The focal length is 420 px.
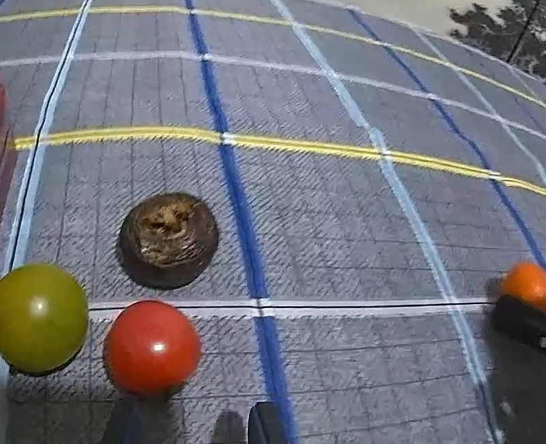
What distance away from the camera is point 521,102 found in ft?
1.59

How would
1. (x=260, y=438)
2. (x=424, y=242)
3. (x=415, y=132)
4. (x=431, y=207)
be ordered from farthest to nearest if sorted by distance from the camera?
(x=415, y=132)
(x=431, y=207)
(x=424, y=242)
(x=260, y=438)

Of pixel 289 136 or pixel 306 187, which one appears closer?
pixel 306 187

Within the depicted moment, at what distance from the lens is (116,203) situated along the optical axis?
0.19 meters

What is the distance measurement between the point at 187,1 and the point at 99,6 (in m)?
0.09

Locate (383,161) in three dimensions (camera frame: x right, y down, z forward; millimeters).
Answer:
(72, -40, 265)

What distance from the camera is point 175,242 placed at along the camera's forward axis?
0.15 m

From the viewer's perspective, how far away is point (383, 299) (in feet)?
0.62

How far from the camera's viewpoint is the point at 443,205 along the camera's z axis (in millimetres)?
254

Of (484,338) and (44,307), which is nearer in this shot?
(44,307)

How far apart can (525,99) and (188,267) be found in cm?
56.8

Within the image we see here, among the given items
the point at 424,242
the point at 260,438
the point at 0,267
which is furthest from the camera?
the point at 424,242

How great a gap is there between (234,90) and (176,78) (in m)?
0.04

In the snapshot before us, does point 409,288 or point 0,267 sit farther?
point 409,288

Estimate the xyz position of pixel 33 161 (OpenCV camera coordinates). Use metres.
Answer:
(-0.122, -0.036, 0.193)

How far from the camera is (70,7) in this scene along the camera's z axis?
1.136 feet

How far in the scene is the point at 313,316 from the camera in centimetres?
17.2

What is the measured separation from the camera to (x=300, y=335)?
16.5cm

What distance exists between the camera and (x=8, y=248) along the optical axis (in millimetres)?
156

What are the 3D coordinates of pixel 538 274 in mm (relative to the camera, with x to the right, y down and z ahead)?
(144, 19, 193)

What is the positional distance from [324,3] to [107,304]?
492 millimetres

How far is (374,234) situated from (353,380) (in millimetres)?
84

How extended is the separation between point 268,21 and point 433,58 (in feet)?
0.69
